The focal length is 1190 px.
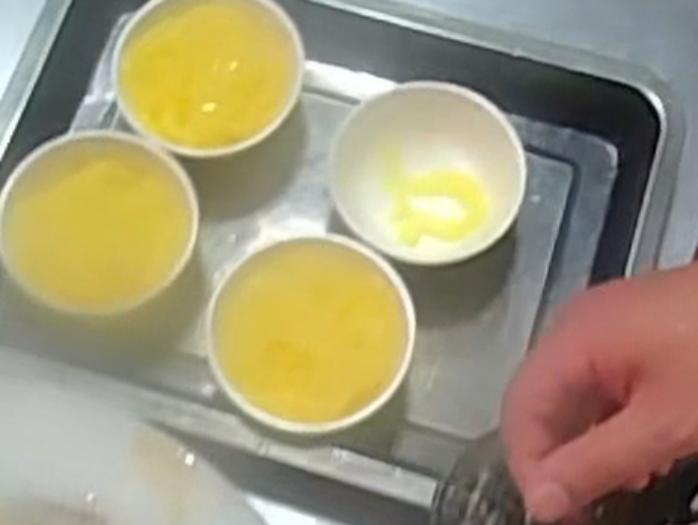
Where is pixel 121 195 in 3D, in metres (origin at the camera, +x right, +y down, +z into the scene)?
(-0.134, -0.040, 0.700)

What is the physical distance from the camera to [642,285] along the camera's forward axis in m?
0.48

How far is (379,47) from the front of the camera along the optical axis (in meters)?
0.76

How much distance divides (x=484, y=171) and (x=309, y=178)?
10.8 cm

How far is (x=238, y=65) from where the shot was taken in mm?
725

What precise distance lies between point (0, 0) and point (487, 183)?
1.179ft

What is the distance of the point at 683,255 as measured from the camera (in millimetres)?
764

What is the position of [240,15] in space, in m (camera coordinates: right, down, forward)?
(-0.066, -0.151, 0.732)

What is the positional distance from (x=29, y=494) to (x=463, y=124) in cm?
32.8

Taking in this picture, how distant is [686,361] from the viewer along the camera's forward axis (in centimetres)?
44.8

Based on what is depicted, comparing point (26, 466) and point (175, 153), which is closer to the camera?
point (26, 466)

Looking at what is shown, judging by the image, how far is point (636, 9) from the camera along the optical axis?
2.627ft

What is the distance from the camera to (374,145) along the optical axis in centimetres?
72.8

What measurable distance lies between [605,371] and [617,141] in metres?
0.32

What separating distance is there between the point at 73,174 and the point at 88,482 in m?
0.18

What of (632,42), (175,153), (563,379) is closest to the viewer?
(563,379)

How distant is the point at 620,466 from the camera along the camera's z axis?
0.46 metres

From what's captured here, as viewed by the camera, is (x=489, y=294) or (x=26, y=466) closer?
(x=26, y=466)

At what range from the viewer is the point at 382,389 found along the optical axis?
0.64m

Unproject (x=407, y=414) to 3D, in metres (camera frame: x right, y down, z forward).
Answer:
(0.035, 0.090, 0.708)

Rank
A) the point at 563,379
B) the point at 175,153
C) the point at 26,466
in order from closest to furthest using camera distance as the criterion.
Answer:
the point at 563,379 → the point at 26,466 → the point at 175,153

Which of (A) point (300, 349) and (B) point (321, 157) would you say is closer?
(A) point (300, 349)

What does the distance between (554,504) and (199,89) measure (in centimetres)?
36.5
